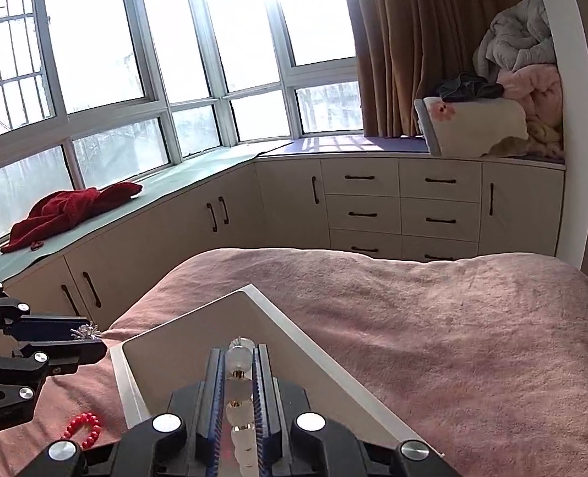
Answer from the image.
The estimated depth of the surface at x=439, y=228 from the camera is 53.8 inches.
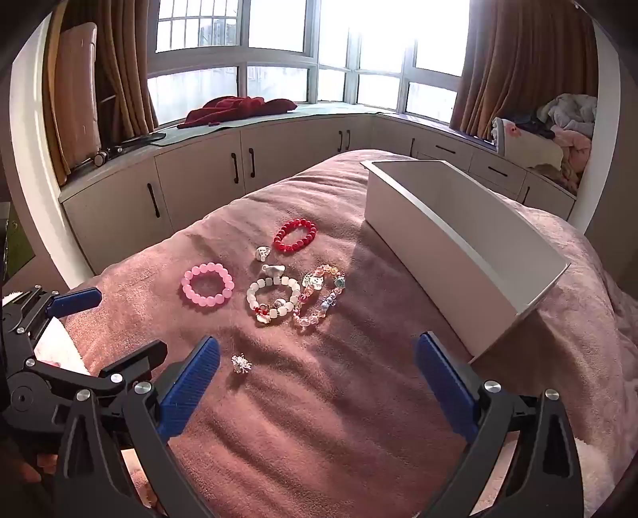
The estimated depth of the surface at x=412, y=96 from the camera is 66.4 inches.
